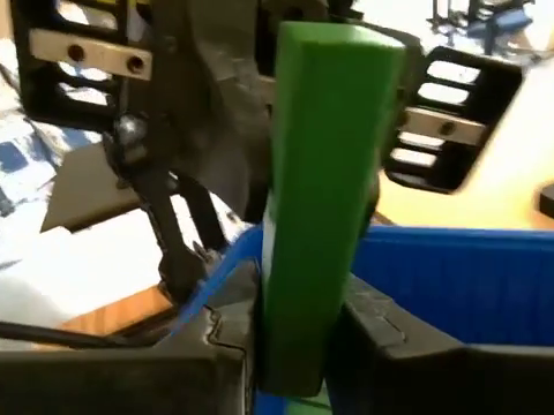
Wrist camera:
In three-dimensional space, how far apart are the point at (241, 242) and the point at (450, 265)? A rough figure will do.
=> 28 cm.
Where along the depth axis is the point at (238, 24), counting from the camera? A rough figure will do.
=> 12 cm.
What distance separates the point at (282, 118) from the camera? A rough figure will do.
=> 6 cm.
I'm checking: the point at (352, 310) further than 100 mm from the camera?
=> No.
